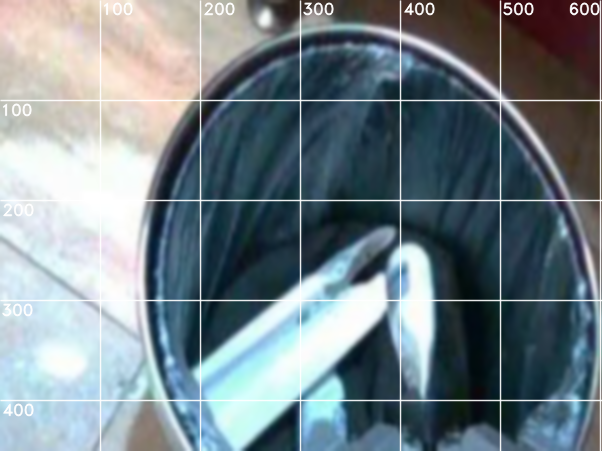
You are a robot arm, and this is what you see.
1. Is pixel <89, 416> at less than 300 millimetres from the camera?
No
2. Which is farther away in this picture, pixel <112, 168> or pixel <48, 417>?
Pixel <112, 168>
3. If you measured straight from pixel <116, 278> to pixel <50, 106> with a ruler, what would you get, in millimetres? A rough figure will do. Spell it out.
One hundred forty-seven millimetres
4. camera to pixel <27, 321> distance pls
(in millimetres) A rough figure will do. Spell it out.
Five hundred twenty-seven millimetres
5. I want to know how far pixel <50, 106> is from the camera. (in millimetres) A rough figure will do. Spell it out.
Six hundred one millimetres
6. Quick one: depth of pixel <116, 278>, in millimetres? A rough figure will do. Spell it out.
Five hundred forty-nine millimetres
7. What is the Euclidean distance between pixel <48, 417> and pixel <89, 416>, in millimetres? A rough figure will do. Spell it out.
Twenty-nine millimetres
